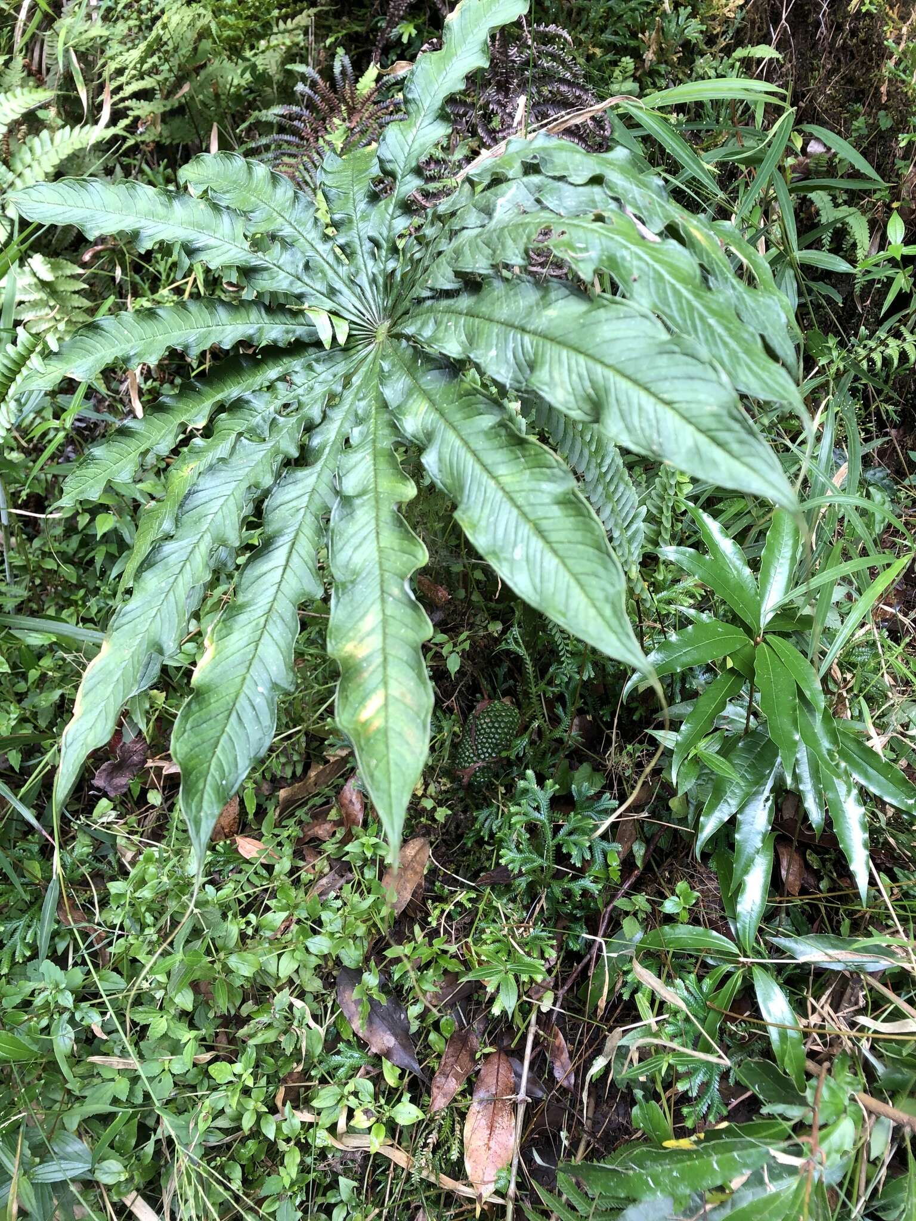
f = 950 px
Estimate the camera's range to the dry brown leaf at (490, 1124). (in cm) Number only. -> 59.4
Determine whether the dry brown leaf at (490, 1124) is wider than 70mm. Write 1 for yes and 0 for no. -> 0
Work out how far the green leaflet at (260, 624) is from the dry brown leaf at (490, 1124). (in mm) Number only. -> 348
